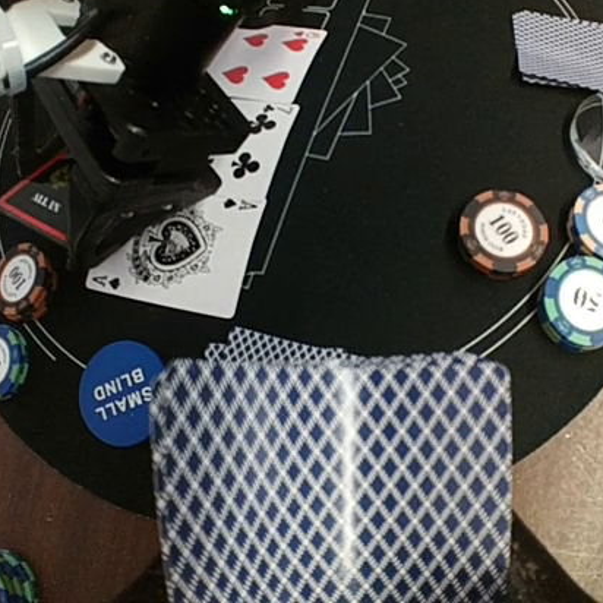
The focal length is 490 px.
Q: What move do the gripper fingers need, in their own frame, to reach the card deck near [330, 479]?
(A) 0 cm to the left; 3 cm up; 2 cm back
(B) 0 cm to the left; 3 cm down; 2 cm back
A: (A) 0 cm to the left; 3 cm up; 2 cm back
